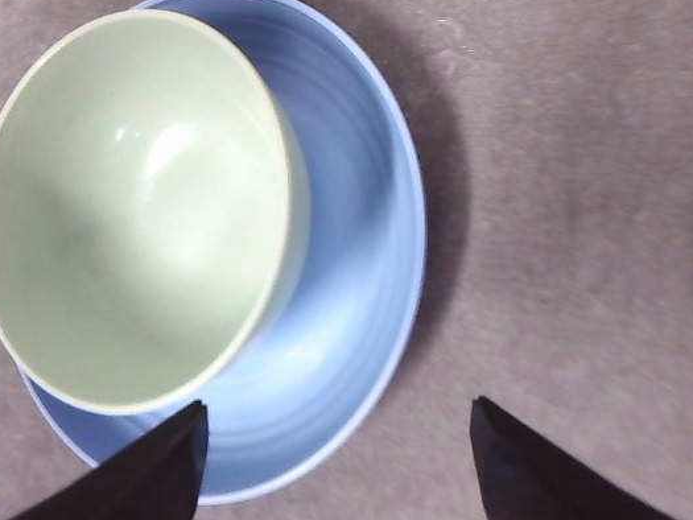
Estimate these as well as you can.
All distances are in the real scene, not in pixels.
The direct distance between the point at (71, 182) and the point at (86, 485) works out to 191 millimeters.
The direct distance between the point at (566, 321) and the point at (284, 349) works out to 105 millimeters.
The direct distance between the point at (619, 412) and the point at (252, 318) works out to 121 millimeters.
